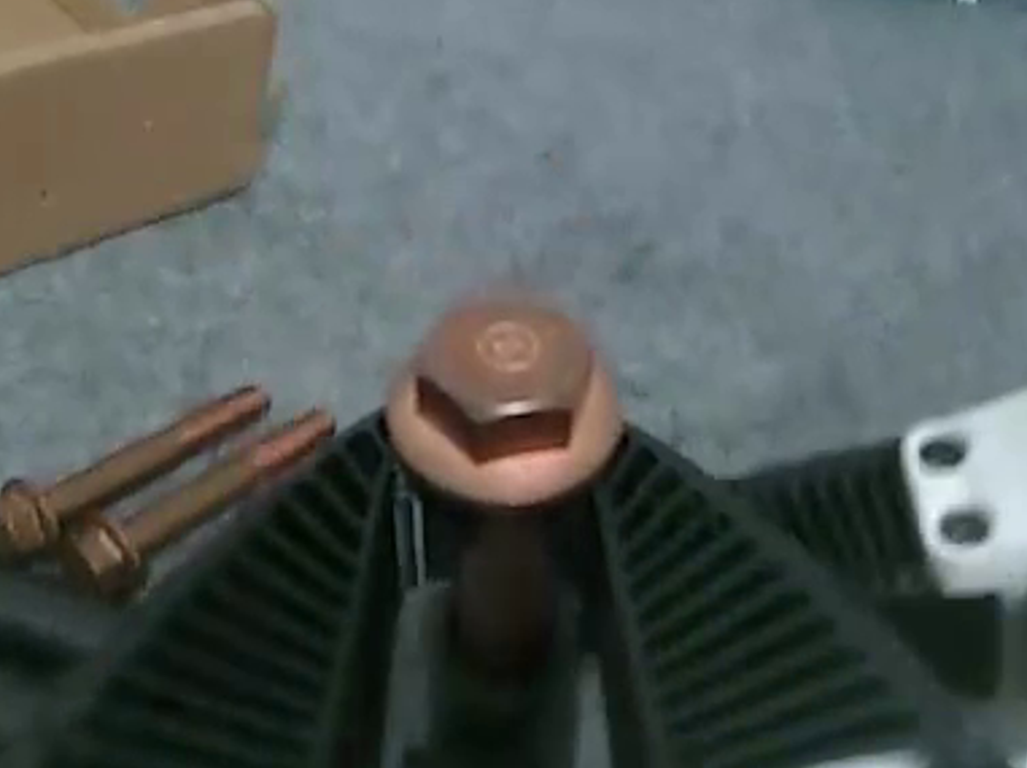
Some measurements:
1. Suppose two copies of the copper bolt at (25, 518) slid sideways at the same speed in opposite directions. Which way, left or right, is the one that exits the photo first going?
left
2. Which half of the frame is the worse place to drop a tool that must not touch the copper bolt at (25, 518), right or left?
left
